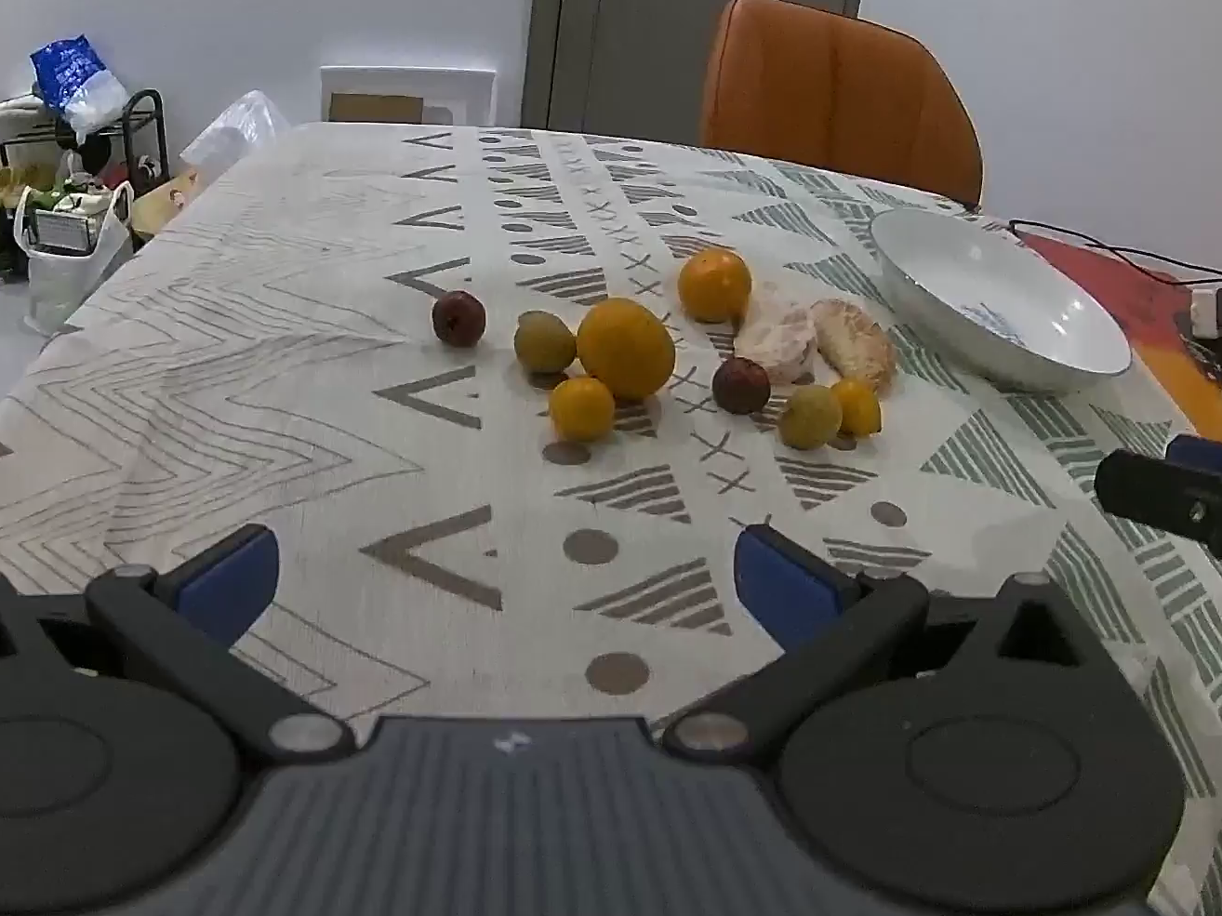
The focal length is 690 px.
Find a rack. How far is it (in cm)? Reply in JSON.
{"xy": [136, 116], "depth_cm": 157.5}
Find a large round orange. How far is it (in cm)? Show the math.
Pixel: (627, 347)
Edges: (587, 313), (664, 382)
Span in pixels = sqrt((664 - 587)^2 + (382 - 313)^2) = 103 px
Physical span ≈ 4.3 cm
Distance from the camera = focal length * physical span / span in pixels = 690 * 4.3 / 103 = 28.8 cm
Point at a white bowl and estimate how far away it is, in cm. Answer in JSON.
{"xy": [962, 285], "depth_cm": 42.5}
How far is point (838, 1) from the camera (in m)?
1.547
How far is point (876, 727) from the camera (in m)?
0.054
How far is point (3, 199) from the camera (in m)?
1.530
